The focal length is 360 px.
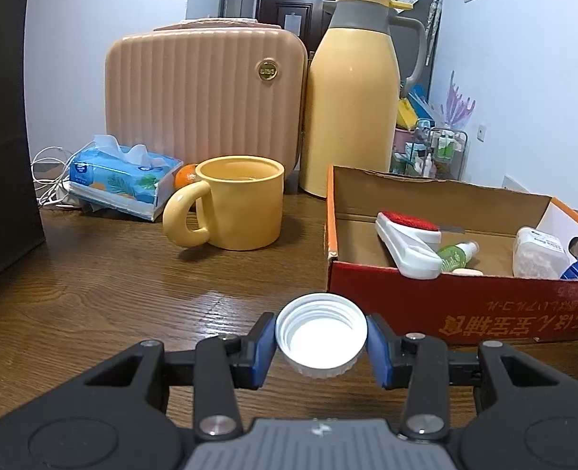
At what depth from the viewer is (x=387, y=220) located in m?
0.321

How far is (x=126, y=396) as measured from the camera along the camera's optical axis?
0.219 feet

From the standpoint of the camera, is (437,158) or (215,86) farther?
(437,158)

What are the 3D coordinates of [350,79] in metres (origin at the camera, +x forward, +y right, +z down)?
(0.442, 0.079, -0.210)

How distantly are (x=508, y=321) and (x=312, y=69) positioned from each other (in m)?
0.405

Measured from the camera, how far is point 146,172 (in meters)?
0.401

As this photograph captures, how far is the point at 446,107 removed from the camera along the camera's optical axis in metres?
2.265

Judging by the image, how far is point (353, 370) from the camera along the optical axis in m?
0.231

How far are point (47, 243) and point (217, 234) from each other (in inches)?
8.62

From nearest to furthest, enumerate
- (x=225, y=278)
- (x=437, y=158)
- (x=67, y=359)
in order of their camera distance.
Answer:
(x=67, y=359)
(x=225, y=278)
(x=437, y=158)

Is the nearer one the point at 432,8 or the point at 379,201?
the point at 379,201

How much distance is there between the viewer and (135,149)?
407 mm

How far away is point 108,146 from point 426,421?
46.3cm

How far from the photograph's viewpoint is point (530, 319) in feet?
0.750

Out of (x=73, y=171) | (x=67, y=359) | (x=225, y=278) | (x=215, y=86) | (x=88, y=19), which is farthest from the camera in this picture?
(x=88, y=19)

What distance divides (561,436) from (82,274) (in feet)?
1.215

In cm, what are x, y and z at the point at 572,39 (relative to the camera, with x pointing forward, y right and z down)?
(82.7, 100.7, -72.4)

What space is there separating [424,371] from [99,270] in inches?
12.80

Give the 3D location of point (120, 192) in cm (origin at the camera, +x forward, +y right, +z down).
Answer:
(39.8, -20.7, -5.1)

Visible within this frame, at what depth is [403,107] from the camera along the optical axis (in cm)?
248.0

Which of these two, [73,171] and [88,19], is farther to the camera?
[88,19]

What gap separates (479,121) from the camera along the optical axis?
67.71 inches

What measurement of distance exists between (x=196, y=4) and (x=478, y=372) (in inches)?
120.59
